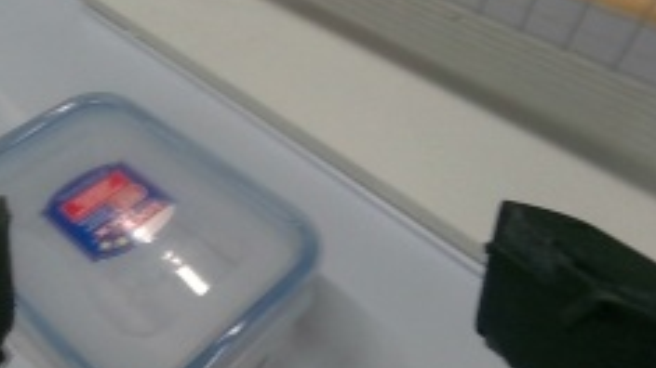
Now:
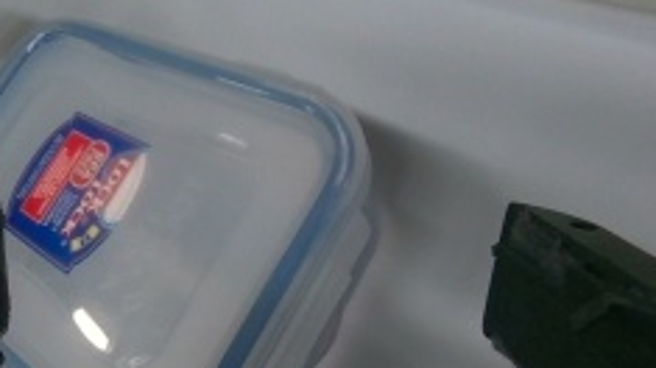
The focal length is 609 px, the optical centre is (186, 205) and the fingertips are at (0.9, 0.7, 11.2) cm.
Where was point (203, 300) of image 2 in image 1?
[196, 309]
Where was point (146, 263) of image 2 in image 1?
[160, 273]
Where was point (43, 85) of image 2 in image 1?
[90, 133]
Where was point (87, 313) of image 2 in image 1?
[105, 292]
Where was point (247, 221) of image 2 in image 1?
[238, 270]
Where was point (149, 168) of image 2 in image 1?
[175, 216]
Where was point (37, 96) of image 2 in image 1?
[85, 139]
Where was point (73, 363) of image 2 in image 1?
[86, 323]
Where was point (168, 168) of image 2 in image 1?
[188, 221]
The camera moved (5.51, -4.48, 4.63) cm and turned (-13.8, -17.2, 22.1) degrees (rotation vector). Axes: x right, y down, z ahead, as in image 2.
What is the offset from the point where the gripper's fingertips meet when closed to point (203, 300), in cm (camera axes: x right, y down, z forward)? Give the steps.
Same point in image 1: (196, 309)
Lens distortion: small
Without the rotation = (196, 309) rotated by (13.8, 17.2, -22.1) degrees = (393, 117)
Parallax in x = 393 - 203 = 190 px
Pixels from centre = 393 - 186 = 207 px
Depth = (focal length · move right - pixels from centre · move ahead) / parallax = (609 · 5.51 - 207 · 4.63) / 190 = (3355.59 - 958.41) / 190 = 2397.18 / 190 = 12.6 cm
Right of the camera = (x - centre x) · depth / focal length = (203 - 186) · 12.6 / 609 = 0.4 cm
Down from the camera = (y - centre y) · depth / focal length = (300 - 205) · 12.6 / 609 = 2.0 cm
From the fingertips = (right, down, depth) - fingertips = (0.4, 2.0, 12.6) - (0.9, 0.7, 11.2) = (-0.5, 1.3, 1.4) cm
Between the fingers? maybe
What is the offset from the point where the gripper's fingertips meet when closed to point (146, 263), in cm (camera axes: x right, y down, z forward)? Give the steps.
Same point in image 1: (160, 273)
Lens distortion: small
Without the rotation = (160, 273) rotated by (13.8, 17.2, -22.1) degrees = (343, 97)
Parallax in x = 343 - 146 = 197 px
Pixels from centre = 343 - 186 = 157 px
Depth = (focal length · move right - pixels from centre · move ahead) / parallax = (609 · 5.51 - 157 · 4.63) / 197 = (3355.59 - 726.91) / 197 = 2628.68 / 197 = 13.3 cm
Right of the camera = (x - centre x) · depth / focal length = (146 - 186) · 13.3 / 609 = -0.9 cm
Down from the camera = (y - centre y) · depth / focal length = (263 - 205) · 13.3 / 609 = 1.3 cm
From the fingertips = (right, down, depth) - fingertips = (-0.9, 1.3, 13.3) - (0.9, 0.7, 11.2) = (-1.8, 0.6, 2.1) cm
Between the fingers? no
